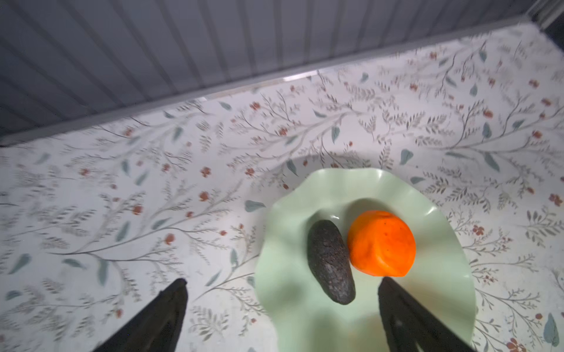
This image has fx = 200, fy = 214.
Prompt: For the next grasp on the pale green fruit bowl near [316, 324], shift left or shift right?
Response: right

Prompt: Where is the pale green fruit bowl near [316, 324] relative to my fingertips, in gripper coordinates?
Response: right by 42 mm, then down by 165 mm, then forward by 74 mm

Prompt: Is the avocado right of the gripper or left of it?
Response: right

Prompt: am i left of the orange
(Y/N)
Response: Y

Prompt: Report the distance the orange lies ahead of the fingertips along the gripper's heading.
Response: 100 mm

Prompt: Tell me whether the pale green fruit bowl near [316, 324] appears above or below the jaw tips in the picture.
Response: below

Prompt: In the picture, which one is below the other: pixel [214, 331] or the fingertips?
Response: pixel [214, 331]

